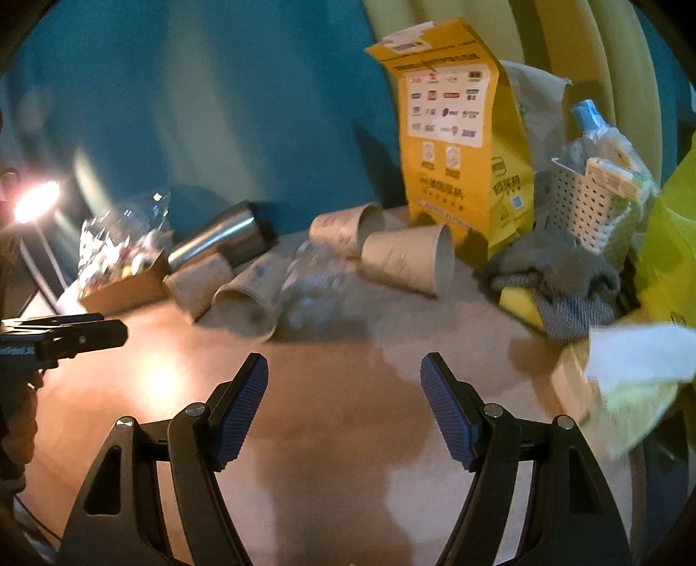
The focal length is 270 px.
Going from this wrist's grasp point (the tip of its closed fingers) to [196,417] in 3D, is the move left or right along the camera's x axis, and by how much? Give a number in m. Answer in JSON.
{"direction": "left", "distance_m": 0.047}

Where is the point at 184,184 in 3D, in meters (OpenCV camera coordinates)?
(-0.281, -0.180, 0.388)

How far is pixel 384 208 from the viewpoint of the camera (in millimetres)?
446

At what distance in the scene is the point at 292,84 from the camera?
308mm

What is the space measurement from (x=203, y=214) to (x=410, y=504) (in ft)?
1.660

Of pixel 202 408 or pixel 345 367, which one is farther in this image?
pixel 345 367

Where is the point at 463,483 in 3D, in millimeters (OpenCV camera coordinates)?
(77, 127, 125)

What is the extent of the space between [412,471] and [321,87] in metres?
0.459

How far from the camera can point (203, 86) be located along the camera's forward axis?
28.4 centimetres

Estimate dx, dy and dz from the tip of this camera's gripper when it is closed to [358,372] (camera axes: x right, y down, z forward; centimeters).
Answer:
(1.1, 3.5, 8.7)

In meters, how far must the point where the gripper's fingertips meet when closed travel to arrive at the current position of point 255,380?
0.047

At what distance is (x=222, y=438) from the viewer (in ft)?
0.213

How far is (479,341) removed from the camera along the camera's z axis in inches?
8.16

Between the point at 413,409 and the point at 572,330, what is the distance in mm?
140

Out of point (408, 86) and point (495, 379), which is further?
point (408, 86)

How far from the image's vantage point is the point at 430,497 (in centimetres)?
12.5

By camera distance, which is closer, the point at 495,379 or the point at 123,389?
the point at 495,379

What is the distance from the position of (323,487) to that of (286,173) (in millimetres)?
412

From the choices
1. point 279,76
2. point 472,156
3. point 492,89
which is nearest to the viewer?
point 492,89

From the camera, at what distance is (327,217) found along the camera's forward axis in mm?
335

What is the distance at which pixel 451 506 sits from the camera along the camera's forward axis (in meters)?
0.116

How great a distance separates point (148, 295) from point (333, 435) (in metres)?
0.386

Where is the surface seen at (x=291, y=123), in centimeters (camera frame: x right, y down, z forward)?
(-7.9, -24.7, 34.8)

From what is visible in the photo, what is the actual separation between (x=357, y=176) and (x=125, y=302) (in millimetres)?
468

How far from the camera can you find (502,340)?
20.1 centimetres

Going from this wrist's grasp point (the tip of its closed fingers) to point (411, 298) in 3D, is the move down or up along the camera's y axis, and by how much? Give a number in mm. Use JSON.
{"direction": "up", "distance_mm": 24}

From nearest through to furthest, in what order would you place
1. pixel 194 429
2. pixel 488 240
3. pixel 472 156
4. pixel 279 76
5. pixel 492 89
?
pixel 194 429
pixel 492 89
pixel 472 156
pixel 488 240
pixel 279 76
